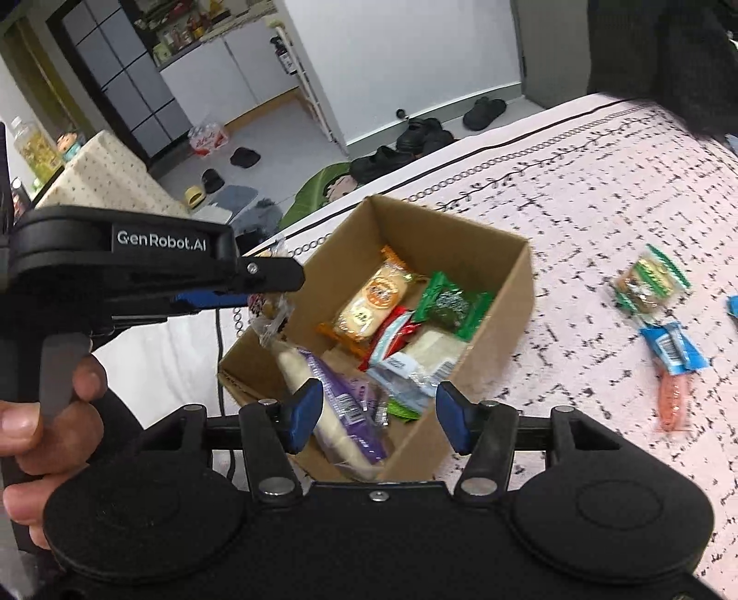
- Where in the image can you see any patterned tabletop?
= column 576, row 231
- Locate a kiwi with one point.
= no kiwi in view
